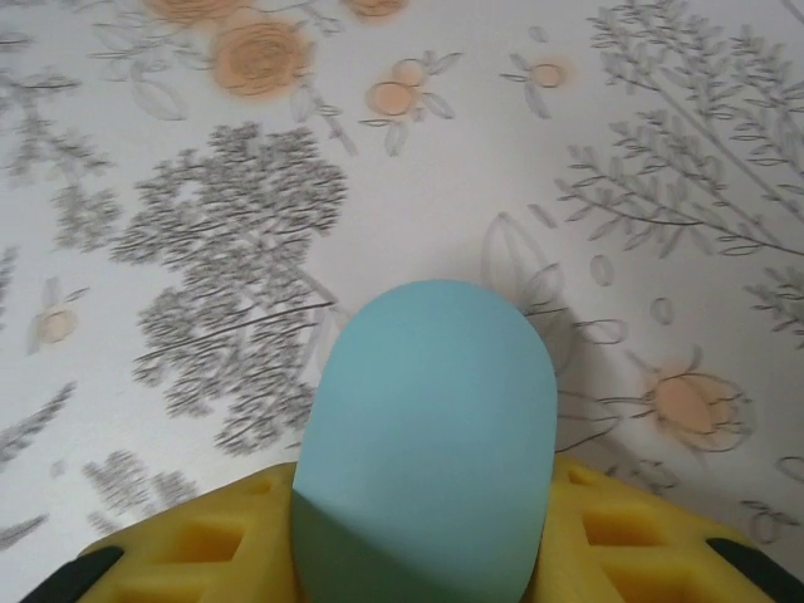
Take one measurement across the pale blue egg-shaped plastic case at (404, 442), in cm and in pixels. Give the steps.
True span ≈ 4.0 cm
Endpoints: (303, 442), (553, 442)
Span in pixels = 553 - 303 = 250 px
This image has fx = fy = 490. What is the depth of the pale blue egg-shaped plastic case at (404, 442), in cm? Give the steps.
Distance from the camera = focal length × true span / span in pixels = 490 × 4.0 / 250 = 7.8 cm
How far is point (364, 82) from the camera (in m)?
0.14
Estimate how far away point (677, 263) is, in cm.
11.2
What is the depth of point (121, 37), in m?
0.15
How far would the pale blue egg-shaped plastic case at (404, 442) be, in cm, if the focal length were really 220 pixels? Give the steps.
Distance from the camera = focal length × true span / span in pixels = 220 × 4.0 / 250 = 3.5 cm
